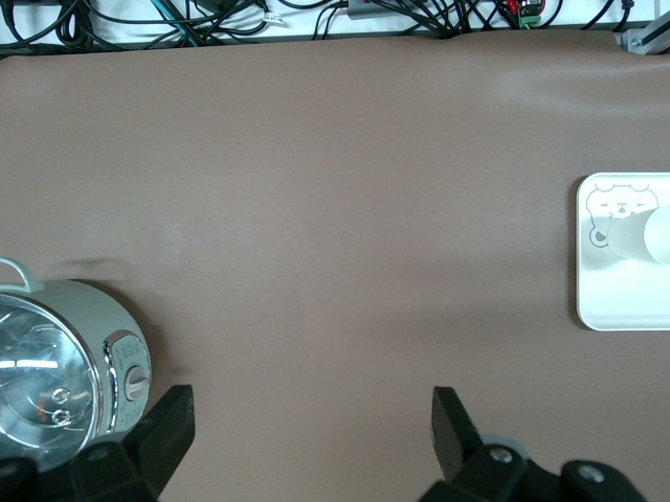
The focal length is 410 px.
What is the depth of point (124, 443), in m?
0.12
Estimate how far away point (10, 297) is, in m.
0.44
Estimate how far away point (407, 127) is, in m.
0.57
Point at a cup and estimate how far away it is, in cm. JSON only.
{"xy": [639, 235], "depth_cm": 49.6}
